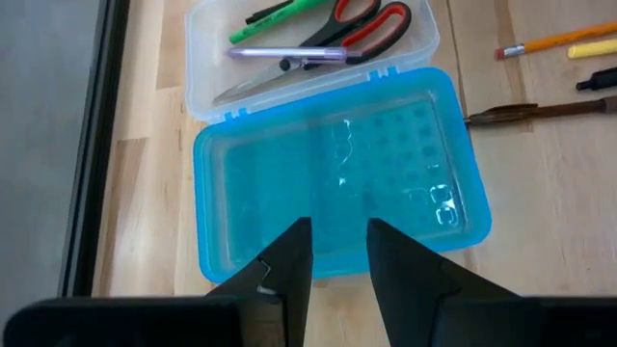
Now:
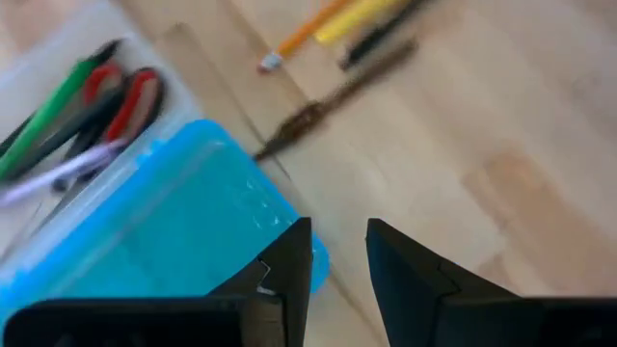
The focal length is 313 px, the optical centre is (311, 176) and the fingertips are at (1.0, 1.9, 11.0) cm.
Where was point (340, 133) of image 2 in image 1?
[540, 140]
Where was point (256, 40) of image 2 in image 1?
[508, 26]
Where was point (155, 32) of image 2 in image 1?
out of view
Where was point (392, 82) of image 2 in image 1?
out of view
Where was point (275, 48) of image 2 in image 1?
[521, 42]
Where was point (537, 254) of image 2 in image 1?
out of view
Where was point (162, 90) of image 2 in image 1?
[404, 28]
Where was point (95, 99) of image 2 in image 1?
[347, 9]
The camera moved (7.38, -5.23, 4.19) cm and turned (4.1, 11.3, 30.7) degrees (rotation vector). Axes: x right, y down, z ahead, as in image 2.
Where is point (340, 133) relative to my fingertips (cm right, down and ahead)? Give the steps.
Same point in image 1: (540, 140)
Lens distortion: small
Without the rotation = (540, 140) rotated by (-4.1, -11.3, -30.7) degrees = (419, 80)
Disparity in x = 419 - 340 = 79 px
Pixels from centre = 419 - 311 = 108 px
Depth = (focal length · move right - pixels from centre · move ahead) / disparity = (313 · 7.38 - 108 · 4.19) / 79 = (2309.94 - 452.52) / 79 = 1857.42 / 79 = 23.5 cm
Right of the camera = (x - centre x) · depth / focal length = (340 - 311) · 23.5 / 313 = 2.2 cm
Down from the camera = (y - centre y) · depth / focal length = (133 - 176) · 23.5 / 313 = -3.2 cm
From the fingertips = (right, down, depth) - fingertips = (2.2, -3.2, 23.5) - (1.0, 1.9, 11.0) = (1.2, -5.1, 12.5) cm
Would the fingertips close on that exact spot? no
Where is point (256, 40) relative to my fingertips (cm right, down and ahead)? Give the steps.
Same point in image 1: (508, 26)
Lens distortion: small
Without the rotation = (508, 26) rotated by (-4.1, -11.3, -30.7) degrees = (343, 6)
Disparity in x = 343 - 256 = 87 px
Pixels from centre = 343 - 311 = 32 px
Depth = (focal length · move right - pixels from centre · move ahead) / disparity = (313 · 7.38 - 32 · 4.19) / 87 = (2309.94 - 134.08) / 87 = 2175.86 / 87 = 25.0 cm
Right of the camera = (x - centre x) · depth / focal length = (256 - 311) · 25.0 / 313 = -4.4 cm
Down from the camera = (y - centre y) · depth / focal length = (40 - 176) · 25.0 / 313 = -10.9 cm
From the fingertips = (right, down, depth) - fingertips = (-4.4, -10.9, 25.0) - (1.0, 1.9, 11.0) = (-5.4, -12.8, 14.0) cm
Would the fingertips close on that exact spot? no
